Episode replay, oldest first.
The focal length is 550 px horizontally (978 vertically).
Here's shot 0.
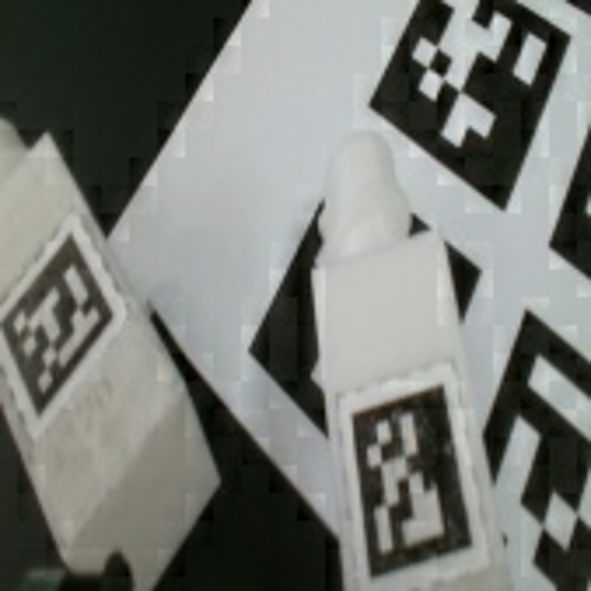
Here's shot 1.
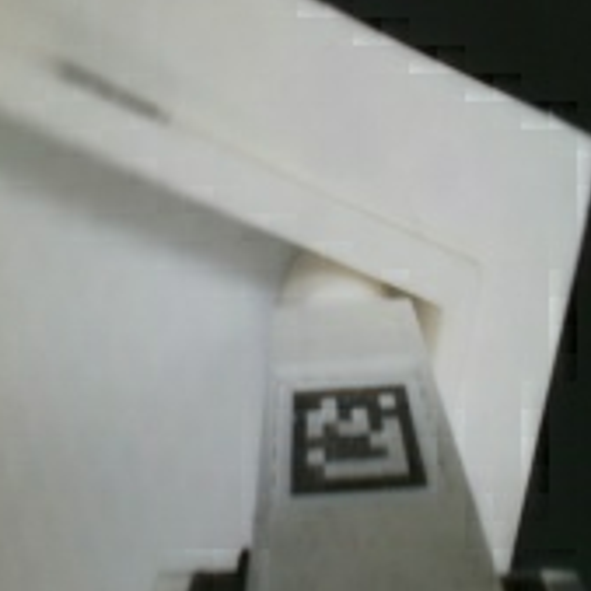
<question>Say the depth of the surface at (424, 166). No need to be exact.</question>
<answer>Approximately 11 cm</answer>
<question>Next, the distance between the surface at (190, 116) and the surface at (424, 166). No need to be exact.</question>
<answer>Approximately 5 cm</answer>
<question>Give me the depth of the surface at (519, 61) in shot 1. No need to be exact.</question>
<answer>Approximately 14 cm</answer>
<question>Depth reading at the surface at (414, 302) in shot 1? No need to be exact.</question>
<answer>Approximately 12 cm</answer>
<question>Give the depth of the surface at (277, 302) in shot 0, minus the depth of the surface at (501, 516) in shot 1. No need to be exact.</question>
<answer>3 cm</answer>
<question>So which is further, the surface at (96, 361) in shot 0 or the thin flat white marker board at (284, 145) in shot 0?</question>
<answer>The thin flat white marker board at (284, 145) in shot 0</answer>
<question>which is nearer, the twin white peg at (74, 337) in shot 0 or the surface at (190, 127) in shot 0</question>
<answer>The twin white peg at (74, 337) in shot 0</answer>
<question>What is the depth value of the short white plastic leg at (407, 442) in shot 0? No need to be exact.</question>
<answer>Approximately 11 cm</answer>
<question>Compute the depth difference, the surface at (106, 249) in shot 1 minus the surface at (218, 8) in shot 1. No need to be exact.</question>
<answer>Approximately 4 cm</answer>
